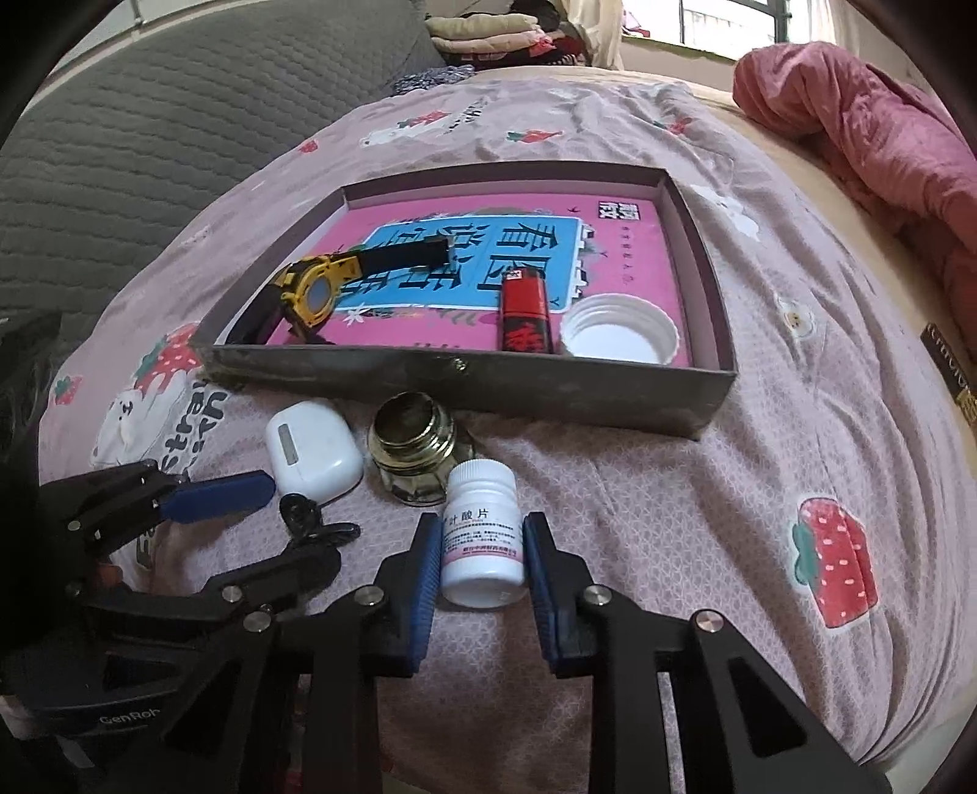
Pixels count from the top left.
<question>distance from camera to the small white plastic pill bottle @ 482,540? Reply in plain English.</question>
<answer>The small white plastic pill bottle @ 482,540 sits 10.7cm from the camera.</answer>
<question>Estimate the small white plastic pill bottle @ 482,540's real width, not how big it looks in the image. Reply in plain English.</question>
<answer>The small white plastic pill bottle @ 482,540 has a width of 2.5cm.</answer>
